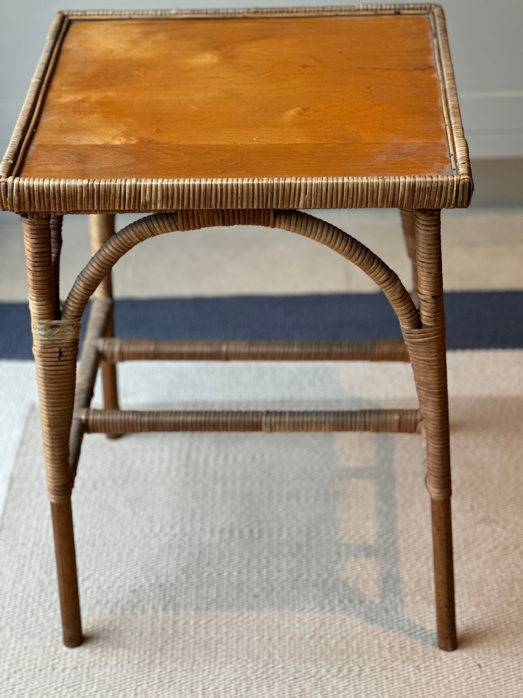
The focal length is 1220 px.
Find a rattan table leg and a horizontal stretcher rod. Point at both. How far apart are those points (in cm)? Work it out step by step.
Rattan table leg: pixel (435, 413), depth ≈ 120.6 cm
Horizontal stretcher rod: pixel (249, 420), depth ≈ 132.3 cm
Difference across the image ≈ 18.6 cm
Depth difference = 132.3 - 120.6 = 11.7 cm
Total distance = √(difference across the image² + depth difference²) = √(18.6² + 11.7²) = 22.0 cm
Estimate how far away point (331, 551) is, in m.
1.39
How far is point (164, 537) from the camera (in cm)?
141.5
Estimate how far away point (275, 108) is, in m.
1.15
